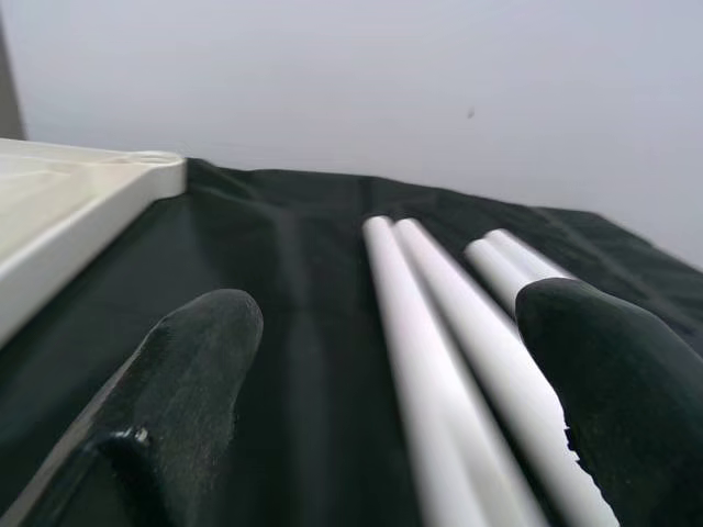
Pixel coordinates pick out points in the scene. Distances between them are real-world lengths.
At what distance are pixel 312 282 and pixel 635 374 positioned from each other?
237mm

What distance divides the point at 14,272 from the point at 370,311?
0.190 metres

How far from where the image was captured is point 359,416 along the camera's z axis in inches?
7.44

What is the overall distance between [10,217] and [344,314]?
238mm

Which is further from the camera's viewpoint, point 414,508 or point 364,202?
point 364,202

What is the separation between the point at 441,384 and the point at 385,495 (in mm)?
53

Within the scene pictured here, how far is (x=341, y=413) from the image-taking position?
0.624 feet

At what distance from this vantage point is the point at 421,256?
320 millimetres

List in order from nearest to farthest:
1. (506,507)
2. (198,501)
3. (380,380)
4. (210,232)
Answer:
(198,501)
(506,507)
(380,380)
(210,232)

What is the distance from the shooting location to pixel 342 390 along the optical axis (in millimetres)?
203

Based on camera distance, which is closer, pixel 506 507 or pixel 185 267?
pixel 506 507

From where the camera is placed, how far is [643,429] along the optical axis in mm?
63

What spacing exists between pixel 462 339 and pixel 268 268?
137mm

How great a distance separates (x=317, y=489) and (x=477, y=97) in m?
0.466

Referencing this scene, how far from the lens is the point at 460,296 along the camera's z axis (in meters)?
0.263

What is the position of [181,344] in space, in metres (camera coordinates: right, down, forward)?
(-0.027, 0.013, 0.069)

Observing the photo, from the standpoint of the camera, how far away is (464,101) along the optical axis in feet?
1.666

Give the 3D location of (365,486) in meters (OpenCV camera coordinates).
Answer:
(0.005, 0.082, 0.158)

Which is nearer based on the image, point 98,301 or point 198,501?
point 198,501

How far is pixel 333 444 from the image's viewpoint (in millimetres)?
174

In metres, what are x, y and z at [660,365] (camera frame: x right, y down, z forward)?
(0.044, 0.015, 0.063)

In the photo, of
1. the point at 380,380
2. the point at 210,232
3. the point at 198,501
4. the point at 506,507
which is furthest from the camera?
the point at 210,232

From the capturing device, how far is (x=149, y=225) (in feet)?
1.138
